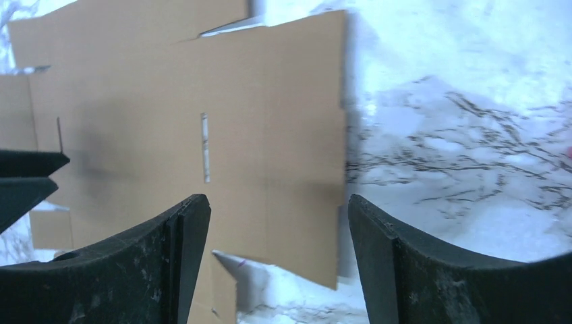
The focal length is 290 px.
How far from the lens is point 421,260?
0.221 ft

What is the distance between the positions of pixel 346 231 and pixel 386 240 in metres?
0.110

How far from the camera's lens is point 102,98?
317 millimetres

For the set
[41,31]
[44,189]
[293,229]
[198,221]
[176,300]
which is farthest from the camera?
[41,31]

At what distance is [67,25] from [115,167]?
176mm

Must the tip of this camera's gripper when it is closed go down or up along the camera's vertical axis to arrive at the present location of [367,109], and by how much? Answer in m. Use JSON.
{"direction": "up", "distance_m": 0.052}

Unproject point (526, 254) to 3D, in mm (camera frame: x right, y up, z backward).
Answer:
(123, -47, -149)

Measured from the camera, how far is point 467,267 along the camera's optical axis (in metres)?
0.053

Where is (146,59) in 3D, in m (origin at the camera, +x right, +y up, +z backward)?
(-0.134, 0.098, -0.275)

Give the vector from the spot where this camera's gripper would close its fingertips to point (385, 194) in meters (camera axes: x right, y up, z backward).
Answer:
(0.066, 0.000, -0.031)

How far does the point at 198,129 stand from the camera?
0.251 metres

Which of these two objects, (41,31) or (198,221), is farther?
(41,31)

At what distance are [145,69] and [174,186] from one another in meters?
0.115

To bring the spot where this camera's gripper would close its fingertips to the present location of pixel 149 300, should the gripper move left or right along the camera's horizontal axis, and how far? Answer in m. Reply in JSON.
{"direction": "left", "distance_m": 0.036}

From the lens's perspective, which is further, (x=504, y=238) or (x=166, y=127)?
(x=166, y=127)

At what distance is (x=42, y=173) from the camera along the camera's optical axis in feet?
0.997

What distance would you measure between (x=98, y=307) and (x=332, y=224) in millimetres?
156

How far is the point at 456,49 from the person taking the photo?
0.502ft

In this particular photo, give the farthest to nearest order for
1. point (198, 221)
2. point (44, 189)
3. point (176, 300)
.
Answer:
1. point (44, 189)
2. point (198, 221)
3. point (176, 300)

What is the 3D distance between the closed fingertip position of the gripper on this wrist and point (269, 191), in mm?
75

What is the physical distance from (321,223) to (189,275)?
0.349 ft

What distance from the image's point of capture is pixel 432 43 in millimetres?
158

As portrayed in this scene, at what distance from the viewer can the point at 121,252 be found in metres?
0.076

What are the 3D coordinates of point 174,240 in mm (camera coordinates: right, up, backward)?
(-40, -27, -104)

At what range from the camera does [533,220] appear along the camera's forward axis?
14.6cm

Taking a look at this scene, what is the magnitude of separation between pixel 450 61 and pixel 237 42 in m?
0.146

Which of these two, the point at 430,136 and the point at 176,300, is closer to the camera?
the point at 176,300
